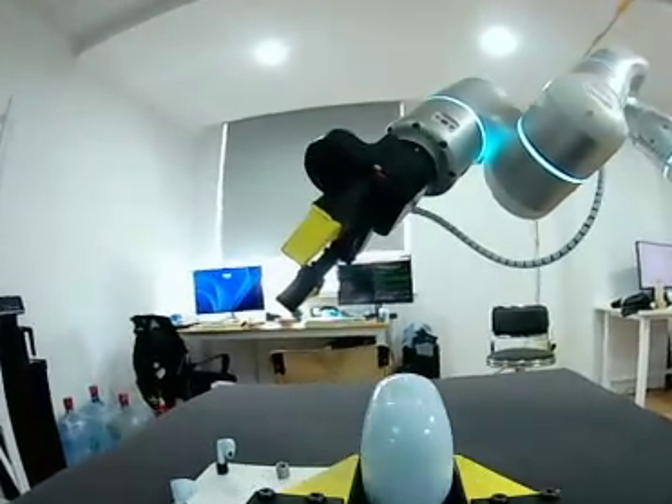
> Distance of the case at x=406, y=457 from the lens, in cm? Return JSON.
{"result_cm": 8.1}
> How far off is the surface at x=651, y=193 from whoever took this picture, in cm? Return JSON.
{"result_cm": 232.3}
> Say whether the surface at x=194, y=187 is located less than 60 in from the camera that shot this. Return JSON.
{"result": false}
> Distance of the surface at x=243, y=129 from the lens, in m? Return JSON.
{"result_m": 3.241}
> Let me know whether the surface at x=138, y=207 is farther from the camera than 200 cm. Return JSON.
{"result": true}
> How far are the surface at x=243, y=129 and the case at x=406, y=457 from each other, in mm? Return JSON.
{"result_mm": 3472}
